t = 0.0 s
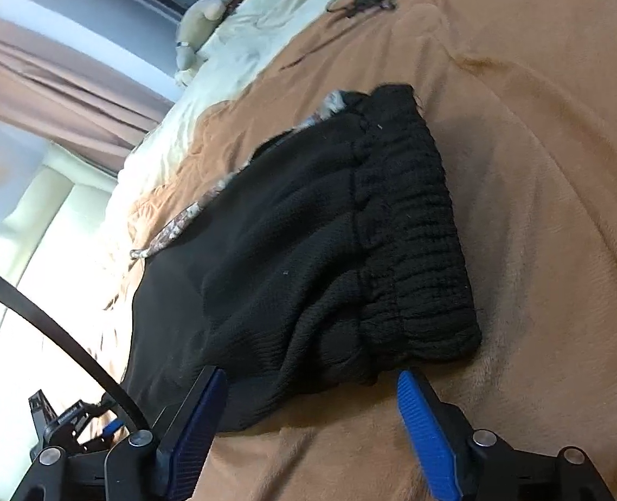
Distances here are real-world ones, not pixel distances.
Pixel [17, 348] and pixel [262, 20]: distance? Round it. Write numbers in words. one hundred forty-four centimetres
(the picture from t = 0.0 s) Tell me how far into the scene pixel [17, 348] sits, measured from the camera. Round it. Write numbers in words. eighty-eight centimetres
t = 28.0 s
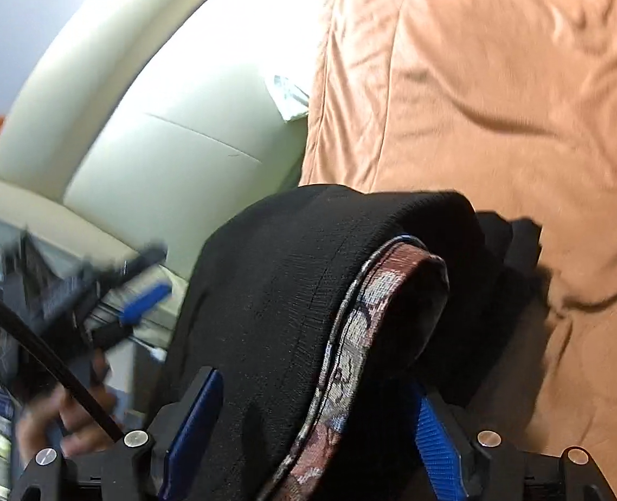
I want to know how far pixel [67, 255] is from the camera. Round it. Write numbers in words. forty-nine centimetres
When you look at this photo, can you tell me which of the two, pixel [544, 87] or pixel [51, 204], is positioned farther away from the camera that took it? pixel [51, 204]
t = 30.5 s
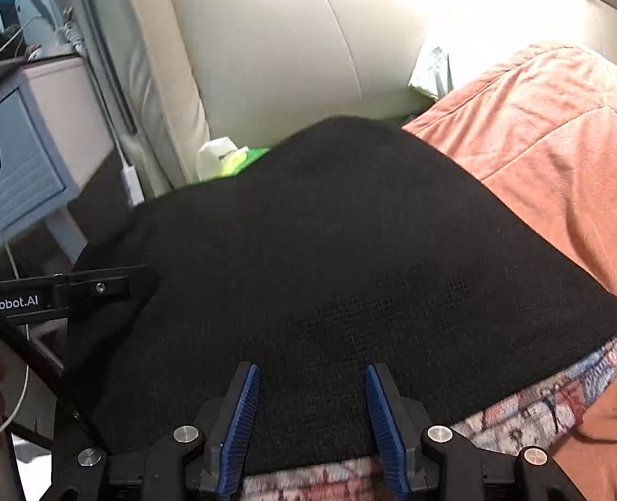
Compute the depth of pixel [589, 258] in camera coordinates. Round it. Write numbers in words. twenty-five centimetres
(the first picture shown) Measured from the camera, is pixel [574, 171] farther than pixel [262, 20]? no
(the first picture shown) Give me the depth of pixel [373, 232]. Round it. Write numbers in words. fifteen centimetres
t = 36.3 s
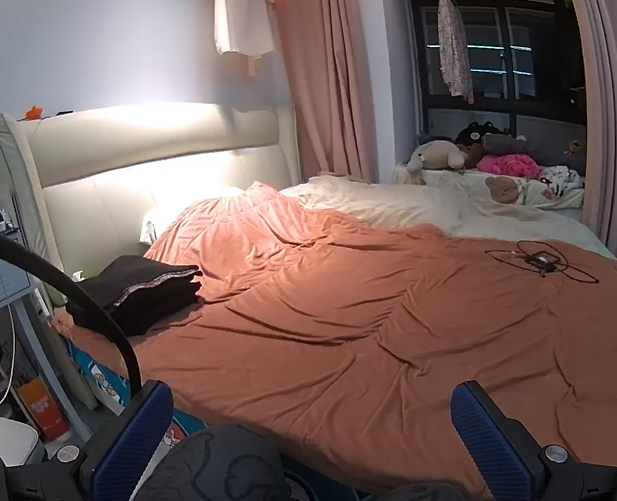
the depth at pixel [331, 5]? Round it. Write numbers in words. one hundred sixty-three centimetres
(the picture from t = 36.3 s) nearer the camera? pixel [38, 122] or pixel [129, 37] pixel [38, 122]
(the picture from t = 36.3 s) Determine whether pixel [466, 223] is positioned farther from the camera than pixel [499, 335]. yes
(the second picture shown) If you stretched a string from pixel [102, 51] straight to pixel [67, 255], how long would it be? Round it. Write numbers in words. thirty-nine centimetres
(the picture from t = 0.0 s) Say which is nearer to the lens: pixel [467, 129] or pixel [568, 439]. pixel [568, 439]
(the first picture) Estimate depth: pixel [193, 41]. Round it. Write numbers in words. one hundred twenty-four centimetres
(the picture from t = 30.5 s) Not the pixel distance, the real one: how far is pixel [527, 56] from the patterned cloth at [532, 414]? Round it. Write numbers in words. forty-six centimetres
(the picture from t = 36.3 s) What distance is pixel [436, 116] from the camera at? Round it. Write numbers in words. two hundred forty-two centimetres
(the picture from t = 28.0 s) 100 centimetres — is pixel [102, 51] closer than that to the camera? yes
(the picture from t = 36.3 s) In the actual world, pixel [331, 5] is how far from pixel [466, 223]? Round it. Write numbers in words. one hundred forty-two centimetres
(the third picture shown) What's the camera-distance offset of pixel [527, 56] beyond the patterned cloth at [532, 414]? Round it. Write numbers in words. twenty-five centimetres
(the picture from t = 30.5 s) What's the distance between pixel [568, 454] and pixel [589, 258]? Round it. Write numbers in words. eighteen centimetres
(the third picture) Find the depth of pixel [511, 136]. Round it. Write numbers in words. thirty centimetres
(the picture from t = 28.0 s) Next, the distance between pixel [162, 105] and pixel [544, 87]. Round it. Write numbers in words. fifty-five centimetres
